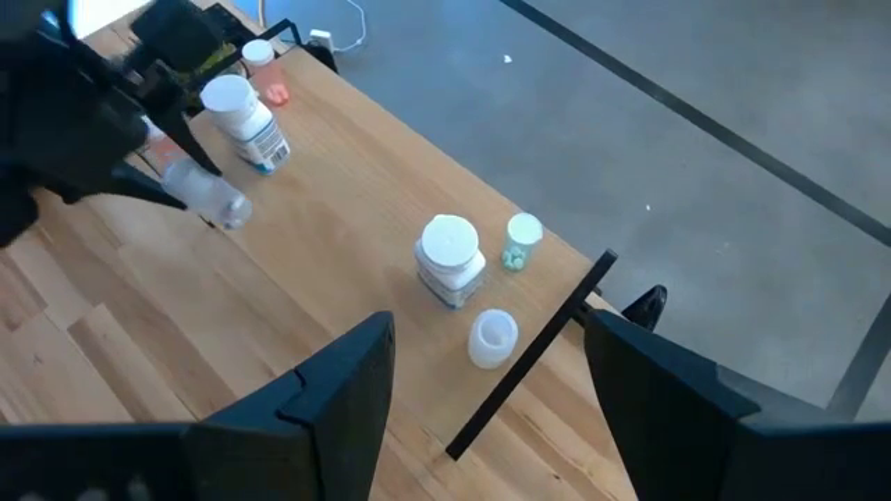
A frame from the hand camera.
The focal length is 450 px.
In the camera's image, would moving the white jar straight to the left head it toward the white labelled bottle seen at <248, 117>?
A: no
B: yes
B
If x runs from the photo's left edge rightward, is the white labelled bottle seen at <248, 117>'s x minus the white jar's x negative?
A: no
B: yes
B
